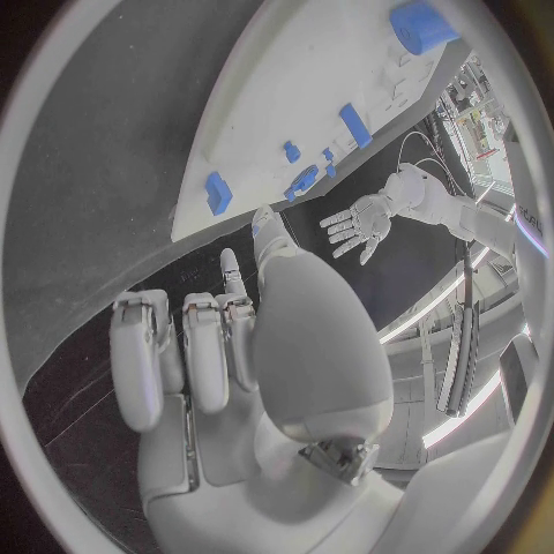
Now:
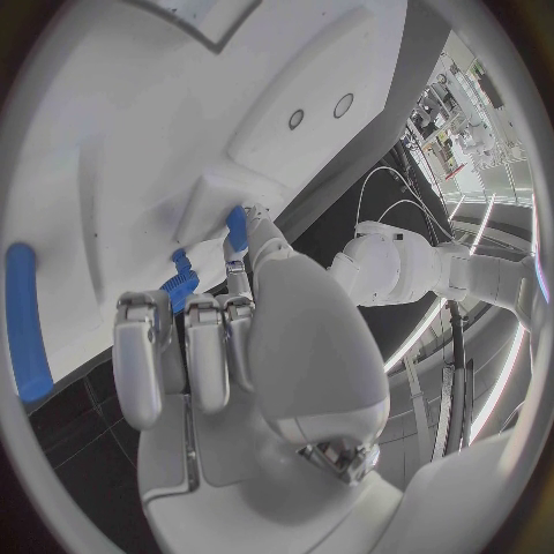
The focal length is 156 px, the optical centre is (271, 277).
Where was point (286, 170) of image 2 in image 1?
[375, 125]
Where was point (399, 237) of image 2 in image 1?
[425, 177]
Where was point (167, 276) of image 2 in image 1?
[312, 162]
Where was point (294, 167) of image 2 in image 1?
[377, 124]
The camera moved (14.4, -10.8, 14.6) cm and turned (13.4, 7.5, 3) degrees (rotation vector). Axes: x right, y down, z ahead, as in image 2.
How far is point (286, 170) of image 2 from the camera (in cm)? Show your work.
Same point in image 1: (375, 125)
Lens distortion: too large to triangulate
Estimated depth ≈ 13.4 cm
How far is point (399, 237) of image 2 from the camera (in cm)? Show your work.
Same point in image 1: (425, 177)
Lens distortion: too large to triangulate
Estimated depth ≈ 21.5 cm
